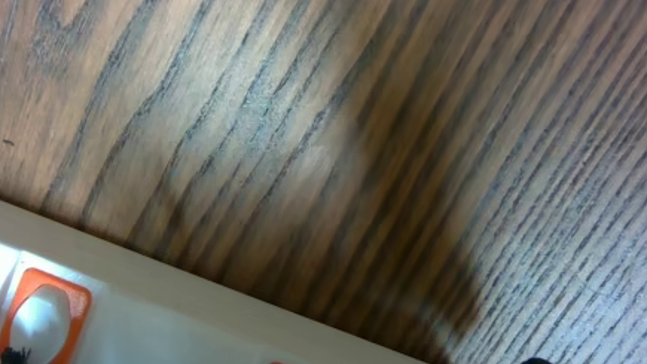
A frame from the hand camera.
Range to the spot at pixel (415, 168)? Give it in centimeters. roughly 10.5 cm
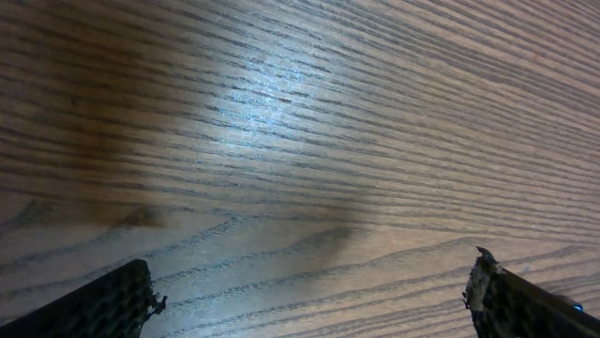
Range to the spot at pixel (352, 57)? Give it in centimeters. roughly 12.2 cm
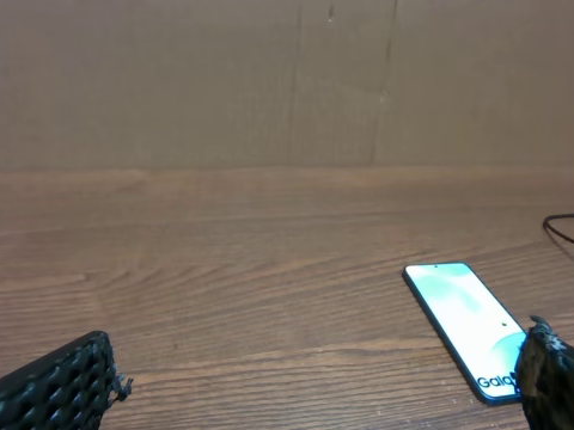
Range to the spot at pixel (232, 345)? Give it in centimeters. roughly 31.0 cm
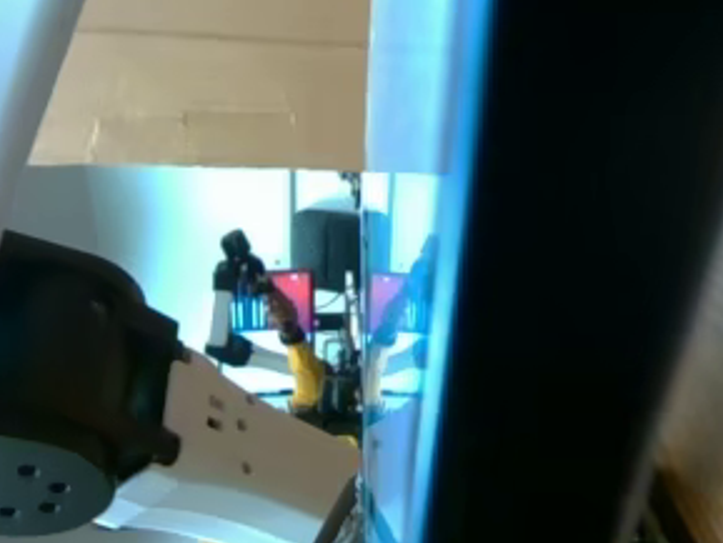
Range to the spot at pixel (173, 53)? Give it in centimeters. roughly 89.9 cm
